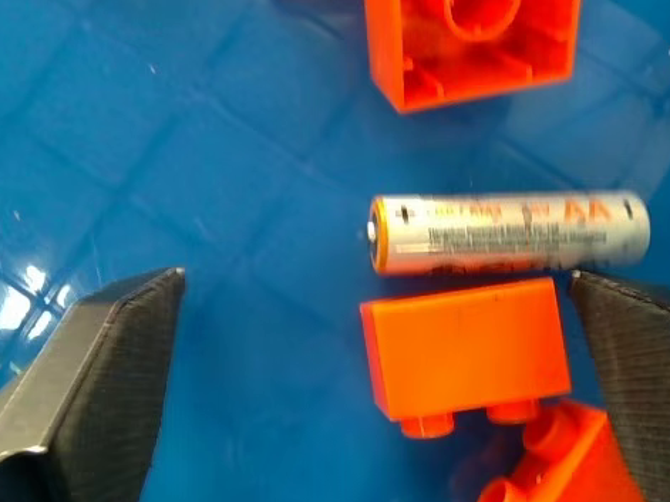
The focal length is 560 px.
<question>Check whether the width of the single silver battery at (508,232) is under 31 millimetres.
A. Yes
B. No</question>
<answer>A</answer>
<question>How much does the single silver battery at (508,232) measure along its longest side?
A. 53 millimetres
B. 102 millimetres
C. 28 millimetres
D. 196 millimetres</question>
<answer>A</answer>
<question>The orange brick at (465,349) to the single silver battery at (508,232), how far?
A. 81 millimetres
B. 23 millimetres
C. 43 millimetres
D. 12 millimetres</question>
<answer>B</answer>
